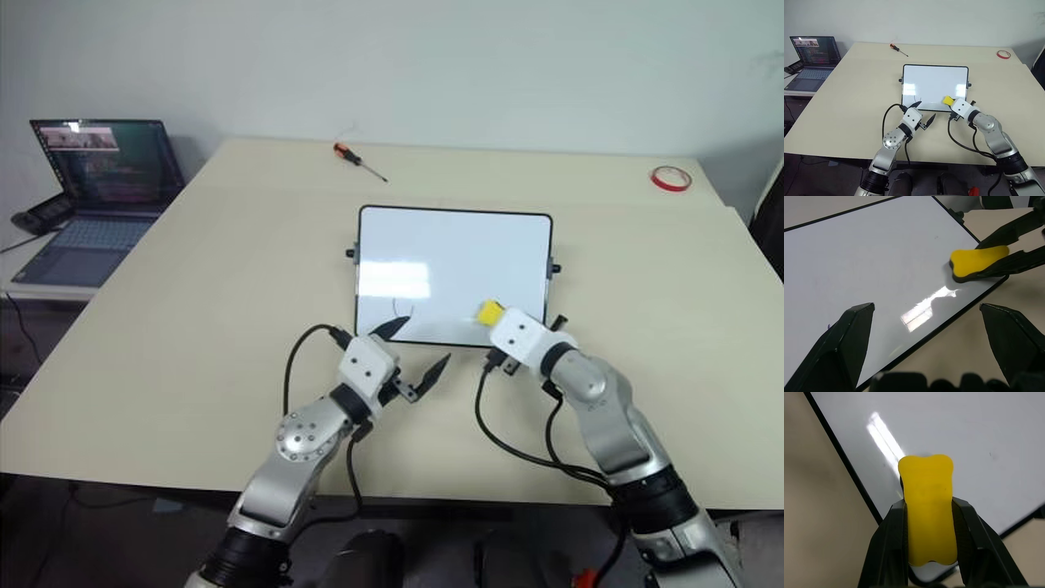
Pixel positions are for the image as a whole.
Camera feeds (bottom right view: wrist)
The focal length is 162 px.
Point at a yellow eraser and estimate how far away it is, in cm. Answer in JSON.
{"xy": [927, 510], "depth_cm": 9.1}
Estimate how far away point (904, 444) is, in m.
0.13
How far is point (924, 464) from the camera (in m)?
0.10
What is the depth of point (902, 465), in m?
0.10
